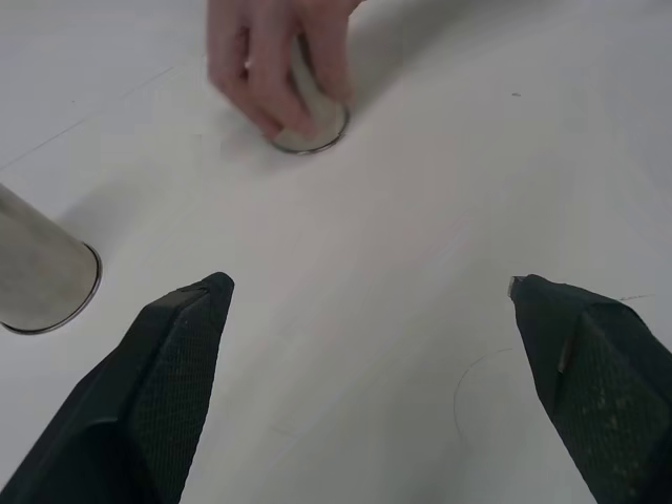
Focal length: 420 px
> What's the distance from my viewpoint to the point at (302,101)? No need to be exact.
about 24 centimetres
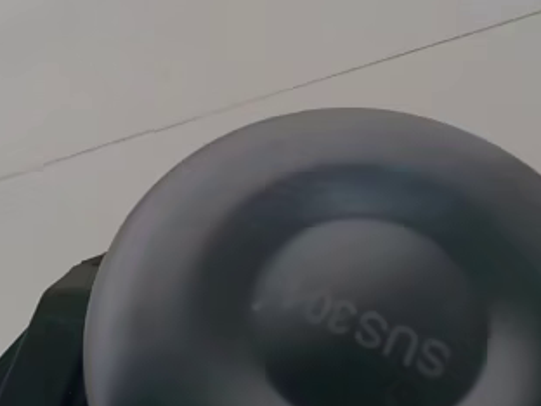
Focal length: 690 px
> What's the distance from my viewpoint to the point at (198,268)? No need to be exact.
about 6 centimetres
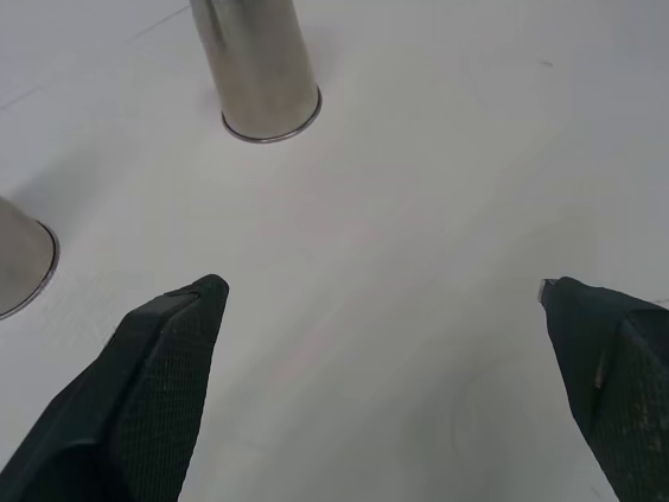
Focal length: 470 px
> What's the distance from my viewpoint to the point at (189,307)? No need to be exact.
about 8 centimetres
